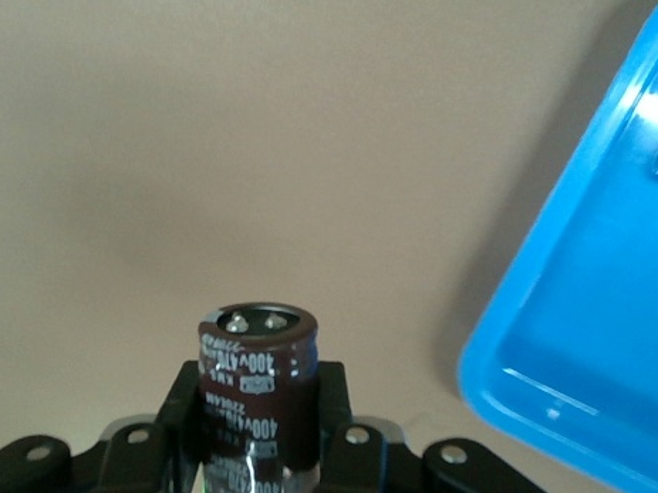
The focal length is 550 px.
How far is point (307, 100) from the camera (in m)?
0.335
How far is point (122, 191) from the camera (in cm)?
37.1
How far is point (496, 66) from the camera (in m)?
0.310
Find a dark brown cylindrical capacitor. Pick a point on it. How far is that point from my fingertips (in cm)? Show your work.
Where the fingertips would meet: at (261, 411), depth ~ 16.4 cm
Dark brown cylindrical capacitor: at (257, 347), depth ~ 12.6 cm
Forward = object depth - fingertip depth = 12.6 - 16.4 = -3.8 cm
Right of the fingertips ~ 0.2 cm
Down from the fingertips ~ -2.9 cm
Straight-line distance = sqrt(forward**2 + right**2 + down**2) = sqrt((-3.8)**2 + 0.2**2 + (-2.9)**2) = 4.8 cm
